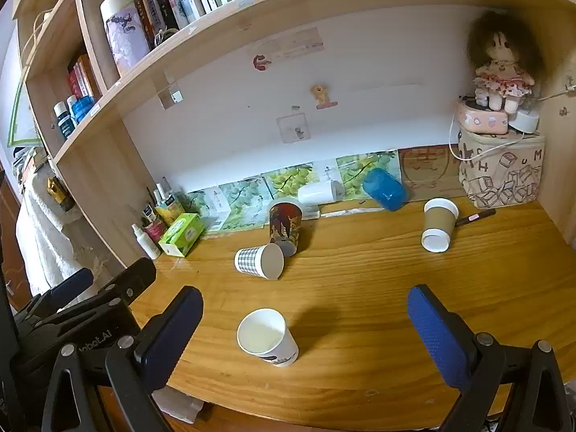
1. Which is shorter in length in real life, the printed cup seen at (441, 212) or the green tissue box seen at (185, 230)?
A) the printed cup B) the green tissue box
A
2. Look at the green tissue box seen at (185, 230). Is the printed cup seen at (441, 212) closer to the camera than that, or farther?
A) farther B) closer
B
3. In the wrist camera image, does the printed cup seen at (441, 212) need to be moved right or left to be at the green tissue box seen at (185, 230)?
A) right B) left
B
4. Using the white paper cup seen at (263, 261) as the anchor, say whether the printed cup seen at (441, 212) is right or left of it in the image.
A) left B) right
B
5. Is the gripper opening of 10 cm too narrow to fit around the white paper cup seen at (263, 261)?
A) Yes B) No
B
